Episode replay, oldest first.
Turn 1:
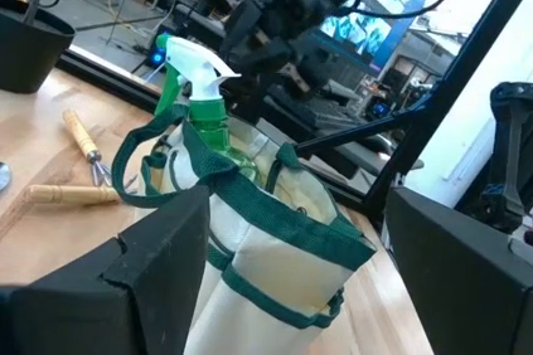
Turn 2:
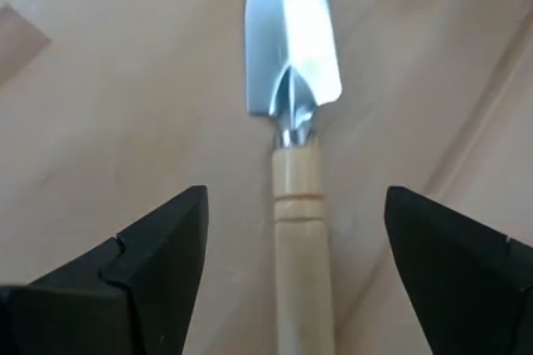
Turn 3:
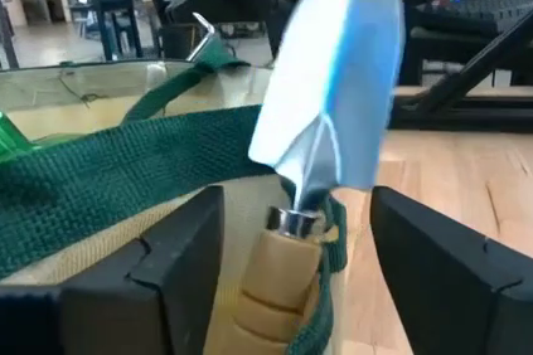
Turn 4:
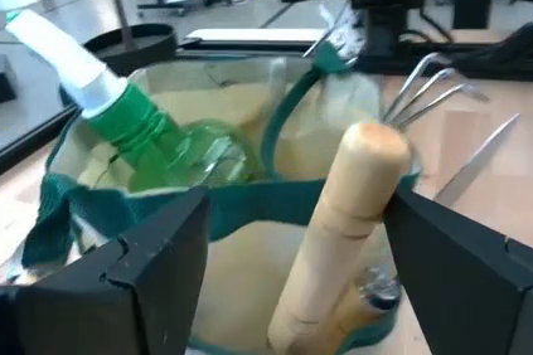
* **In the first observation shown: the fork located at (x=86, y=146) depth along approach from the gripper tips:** 0.328 m
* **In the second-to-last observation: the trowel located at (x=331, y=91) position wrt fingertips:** 0.006 m to the right; 0.032 m up; 0.003 m back
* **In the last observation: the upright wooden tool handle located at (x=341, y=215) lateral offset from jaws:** 0.009 m to the right
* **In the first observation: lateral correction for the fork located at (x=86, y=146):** left
